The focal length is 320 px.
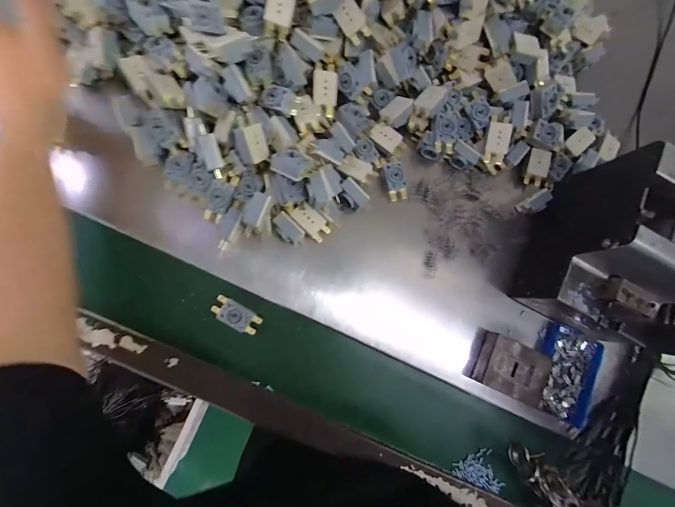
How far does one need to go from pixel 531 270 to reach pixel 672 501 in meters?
0.416

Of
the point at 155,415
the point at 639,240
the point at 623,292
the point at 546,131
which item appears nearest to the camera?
the point at 639,240

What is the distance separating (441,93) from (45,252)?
0.464m

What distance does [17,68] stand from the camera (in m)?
0.285

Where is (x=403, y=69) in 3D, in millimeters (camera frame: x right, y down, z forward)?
(80, -224, 395)

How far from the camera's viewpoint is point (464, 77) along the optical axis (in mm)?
411

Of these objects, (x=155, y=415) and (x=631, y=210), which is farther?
(x=155, y=415)

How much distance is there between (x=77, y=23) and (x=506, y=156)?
0.532m

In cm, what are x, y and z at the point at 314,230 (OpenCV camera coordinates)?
(-2.7, -2.8, 38.6)

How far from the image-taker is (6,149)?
11.17 inches

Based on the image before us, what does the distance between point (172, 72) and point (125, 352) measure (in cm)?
32.9

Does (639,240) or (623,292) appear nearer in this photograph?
(639,240)

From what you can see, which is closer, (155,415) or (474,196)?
(474,196)

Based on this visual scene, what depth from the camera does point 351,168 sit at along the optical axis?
404mm

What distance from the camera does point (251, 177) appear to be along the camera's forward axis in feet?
1.273

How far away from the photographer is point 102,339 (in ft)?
1.232

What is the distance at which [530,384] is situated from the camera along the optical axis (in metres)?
0.392

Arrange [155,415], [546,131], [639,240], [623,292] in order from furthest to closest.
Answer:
[155,415]
[546,131]
[623,292]
[639,240]

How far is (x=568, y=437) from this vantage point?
0.416 meters

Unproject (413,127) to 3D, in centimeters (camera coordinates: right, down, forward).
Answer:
(10.0, -16.5, 42.6)

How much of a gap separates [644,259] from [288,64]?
1.374 ft

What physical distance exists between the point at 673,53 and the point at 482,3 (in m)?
0.606

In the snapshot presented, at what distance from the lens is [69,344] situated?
311 millimetres
